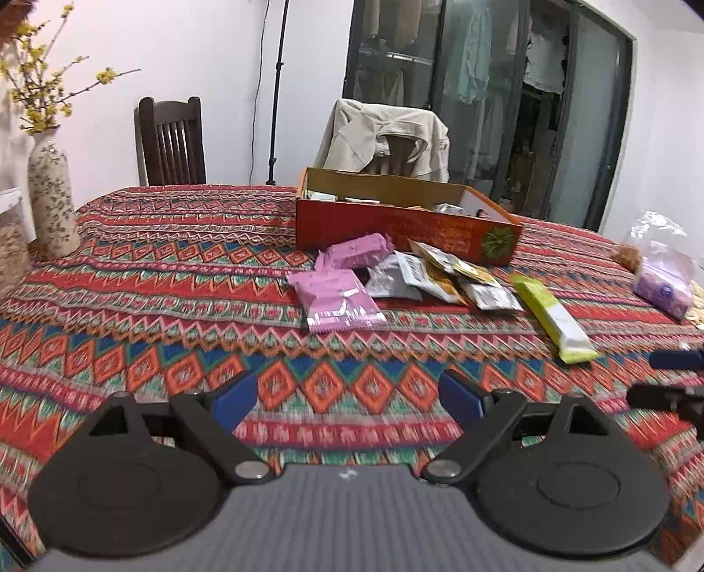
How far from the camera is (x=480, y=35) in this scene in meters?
1.82

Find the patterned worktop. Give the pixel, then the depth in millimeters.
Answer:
(176, 308), 285 millimeters

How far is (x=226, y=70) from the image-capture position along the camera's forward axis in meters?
1.12

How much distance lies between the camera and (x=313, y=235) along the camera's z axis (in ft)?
1.35

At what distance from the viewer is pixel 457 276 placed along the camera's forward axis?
0.38 m

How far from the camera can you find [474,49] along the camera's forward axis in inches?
74.69

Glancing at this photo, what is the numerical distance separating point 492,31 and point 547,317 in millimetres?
2709

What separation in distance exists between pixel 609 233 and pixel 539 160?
55.73 inches

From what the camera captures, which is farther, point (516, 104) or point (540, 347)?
point (516, 104)

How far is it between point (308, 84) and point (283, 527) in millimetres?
1963

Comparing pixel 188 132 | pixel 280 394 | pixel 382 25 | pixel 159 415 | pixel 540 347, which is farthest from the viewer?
pixel 382 25

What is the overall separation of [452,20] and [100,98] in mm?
2300

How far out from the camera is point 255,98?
1492 mm

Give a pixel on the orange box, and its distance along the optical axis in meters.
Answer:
(409, 227), 0.414 meters

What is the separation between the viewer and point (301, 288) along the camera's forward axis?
0.32 meters

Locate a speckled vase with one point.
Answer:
(52, 203)

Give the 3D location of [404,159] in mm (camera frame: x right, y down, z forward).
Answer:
(226, -559, 1284)

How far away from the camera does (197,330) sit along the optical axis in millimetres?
265

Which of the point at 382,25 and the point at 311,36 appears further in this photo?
the point at 382,25

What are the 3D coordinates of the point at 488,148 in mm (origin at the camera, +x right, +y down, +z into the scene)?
(1093, -1147, 2257)
